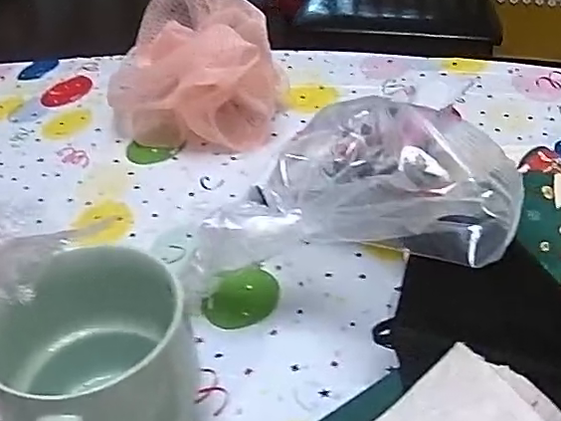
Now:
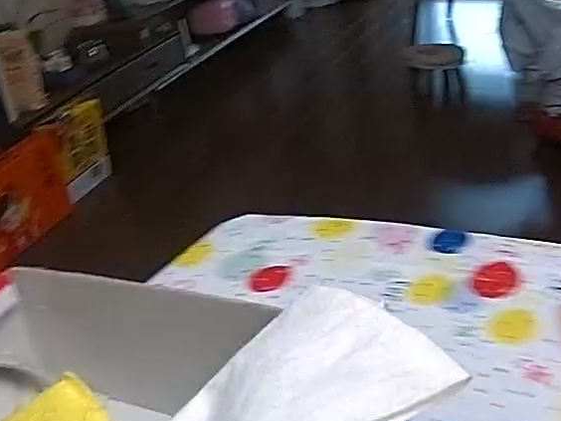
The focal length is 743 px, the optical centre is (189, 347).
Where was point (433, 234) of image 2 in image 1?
[24, 67]
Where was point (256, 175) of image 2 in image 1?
hidden
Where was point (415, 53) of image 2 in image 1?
out of view
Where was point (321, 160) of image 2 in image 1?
hidden
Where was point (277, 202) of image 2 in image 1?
hidden
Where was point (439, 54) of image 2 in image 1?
out of view
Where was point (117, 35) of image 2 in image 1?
out of view
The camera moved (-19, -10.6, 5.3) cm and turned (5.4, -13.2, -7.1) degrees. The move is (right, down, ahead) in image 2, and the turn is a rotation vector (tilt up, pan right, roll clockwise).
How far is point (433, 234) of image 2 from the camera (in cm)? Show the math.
Same point in image 1: (24, 67)
Lens distortion: too large to triangulate
Depth by eye ≈ 64.2 cm
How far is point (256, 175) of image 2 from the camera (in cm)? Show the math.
Same point in image 1: hidden, so can't triangulate
Depth by eye ≈ 252.3 cm
